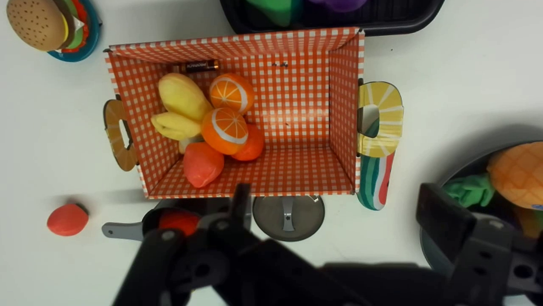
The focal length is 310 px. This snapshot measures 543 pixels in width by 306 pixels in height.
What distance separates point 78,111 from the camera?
463mm

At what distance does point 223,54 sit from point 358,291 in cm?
33.6

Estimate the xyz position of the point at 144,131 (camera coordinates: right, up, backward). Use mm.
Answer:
(-156, 27, -376)

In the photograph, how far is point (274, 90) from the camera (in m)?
0.416

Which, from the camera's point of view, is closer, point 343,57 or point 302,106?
point 343,57

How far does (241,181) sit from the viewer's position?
1.281ft

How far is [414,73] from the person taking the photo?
39.6 cm

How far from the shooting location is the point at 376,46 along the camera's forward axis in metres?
0.389

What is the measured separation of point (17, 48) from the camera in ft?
1.427

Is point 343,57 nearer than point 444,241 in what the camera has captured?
No

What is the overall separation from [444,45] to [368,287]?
0.386m

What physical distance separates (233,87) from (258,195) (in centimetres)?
13.4

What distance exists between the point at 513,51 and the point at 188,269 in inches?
17.59

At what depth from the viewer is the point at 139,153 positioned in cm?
37.1

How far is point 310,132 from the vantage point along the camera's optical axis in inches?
17.06

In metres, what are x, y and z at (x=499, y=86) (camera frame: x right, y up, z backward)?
(0.286, 0.085, -0.393)

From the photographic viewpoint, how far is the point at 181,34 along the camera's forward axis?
1.332 ft

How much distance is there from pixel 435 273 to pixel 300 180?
0.288m

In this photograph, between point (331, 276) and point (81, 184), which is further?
point (81, 184)

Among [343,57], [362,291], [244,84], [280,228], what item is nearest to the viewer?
[362,291]

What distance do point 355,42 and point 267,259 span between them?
10.70 inches

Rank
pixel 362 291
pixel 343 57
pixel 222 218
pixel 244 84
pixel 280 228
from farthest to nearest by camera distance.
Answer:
1. pixel 280 228
2. pixel 244 84
3. pixel 343 57
4. pixel 222 218
5. pixel 362 291

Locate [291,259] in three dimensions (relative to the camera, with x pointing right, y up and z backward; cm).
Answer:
(0.5, -3.0, -9.0)
